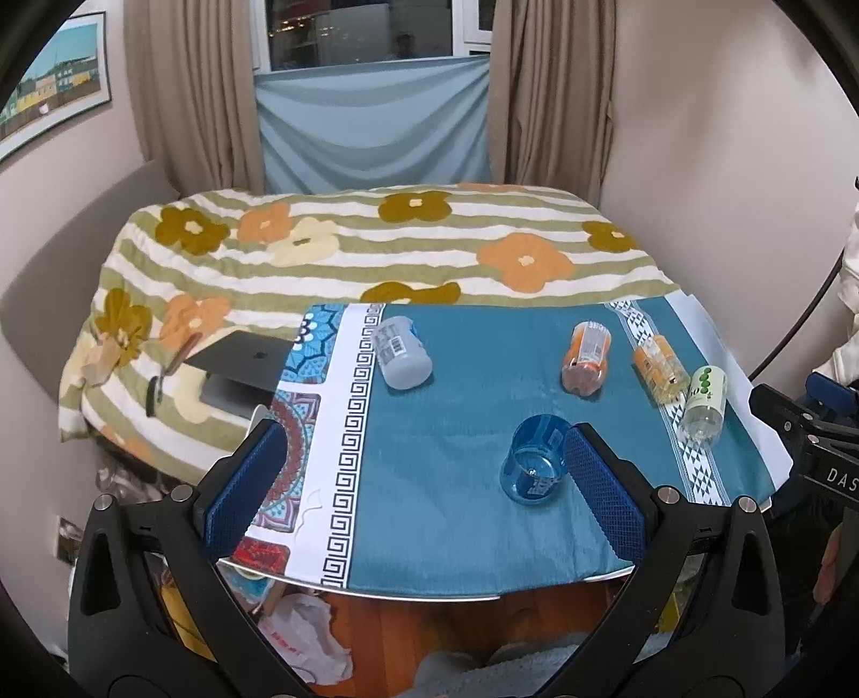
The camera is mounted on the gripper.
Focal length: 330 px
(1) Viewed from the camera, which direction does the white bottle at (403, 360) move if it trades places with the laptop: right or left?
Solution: left
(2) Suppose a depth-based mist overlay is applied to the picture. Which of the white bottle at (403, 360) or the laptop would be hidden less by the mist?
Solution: the white bottle
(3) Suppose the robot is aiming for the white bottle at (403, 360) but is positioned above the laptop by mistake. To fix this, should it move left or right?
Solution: right
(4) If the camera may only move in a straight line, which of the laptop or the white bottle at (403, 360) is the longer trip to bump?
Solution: the laptop
